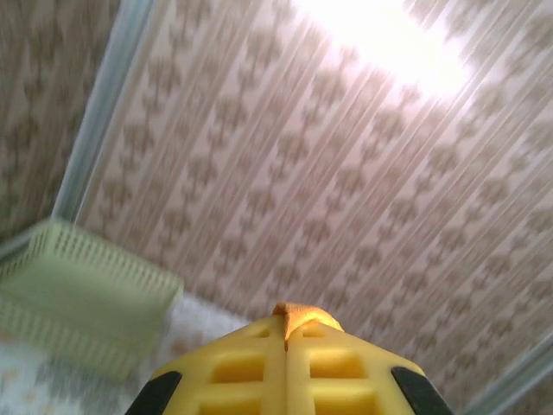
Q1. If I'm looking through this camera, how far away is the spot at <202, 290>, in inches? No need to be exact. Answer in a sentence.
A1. Relative to the camera, the spot at <202, 290> sits at a depth of 32 inches.

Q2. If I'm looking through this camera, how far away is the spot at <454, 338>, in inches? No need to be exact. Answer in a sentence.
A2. Relative to the camera, the spot at <454, 338> sits at a depth of 35 inches.

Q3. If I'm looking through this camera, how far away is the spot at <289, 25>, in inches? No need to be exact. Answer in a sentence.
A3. Relative to the camera, the spot at <289, 25> sits at a depth of 24 inches.

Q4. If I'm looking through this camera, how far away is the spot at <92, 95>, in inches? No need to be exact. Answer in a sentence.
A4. Relative to the camera, the spot at <92, 95> sits at a depth of 24 inches.

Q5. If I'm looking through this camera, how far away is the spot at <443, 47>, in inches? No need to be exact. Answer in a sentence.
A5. Relative to the camera, the spot at <443, 47> sits at a depth of 24 inches.

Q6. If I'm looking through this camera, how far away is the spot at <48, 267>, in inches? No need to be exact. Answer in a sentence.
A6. Relative to the camera, the spot at <48, 267> sits at a depth of 26 inches.

